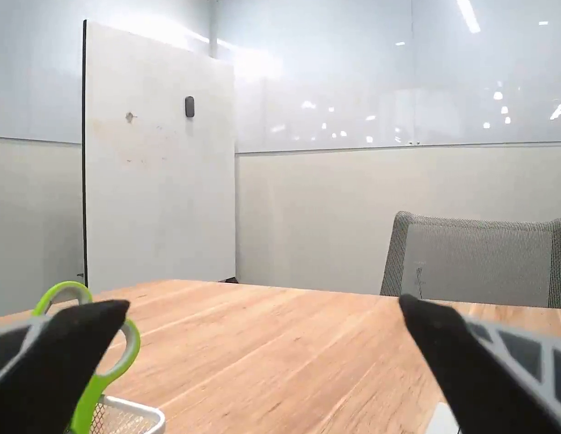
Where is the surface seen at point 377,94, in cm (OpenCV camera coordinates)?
(60.8, -75.8, 272.0)

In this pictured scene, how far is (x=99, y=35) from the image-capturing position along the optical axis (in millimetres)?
2054

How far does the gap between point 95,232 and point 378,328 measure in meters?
1.72

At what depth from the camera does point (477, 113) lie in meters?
2.45

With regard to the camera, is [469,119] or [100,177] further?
[469,119]

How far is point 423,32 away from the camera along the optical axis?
8.411 feet

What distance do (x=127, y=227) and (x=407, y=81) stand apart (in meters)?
1.83

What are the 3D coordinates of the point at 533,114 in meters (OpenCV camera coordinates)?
(1.371, -0.546, 2.312)

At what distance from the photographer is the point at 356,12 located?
2.75 metres

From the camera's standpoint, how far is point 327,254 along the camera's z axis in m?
2.95

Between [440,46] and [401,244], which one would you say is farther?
[440,46]

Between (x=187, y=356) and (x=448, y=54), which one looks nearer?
(x=187, y=356)

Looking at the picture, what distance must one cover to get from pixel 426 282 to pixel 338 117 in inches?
73.82

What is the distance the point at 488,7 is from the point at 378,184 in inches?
47.09

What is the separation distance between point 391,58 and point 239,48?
3.771 ft

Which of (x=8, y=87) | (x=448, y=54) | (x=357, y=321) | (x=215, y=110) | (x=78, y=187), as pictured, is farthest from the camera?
(x=215, y=110)

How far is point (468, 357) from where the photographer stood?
8.7 cm

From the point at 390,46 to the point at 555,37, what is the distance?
0.92 m

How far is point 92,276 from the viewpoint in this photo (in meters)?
2.10

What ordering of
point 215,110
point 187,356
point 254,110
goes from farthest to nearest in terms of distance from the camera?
point 254,110
point 215,110
point 187,356

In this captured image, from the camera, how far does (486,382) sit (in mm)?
82

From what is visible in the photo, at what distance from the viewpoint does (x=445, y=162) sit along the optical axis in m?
2.56

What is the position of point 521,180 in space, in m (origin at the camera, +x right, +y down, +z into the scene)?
(1.313, -0.191, 2.365)
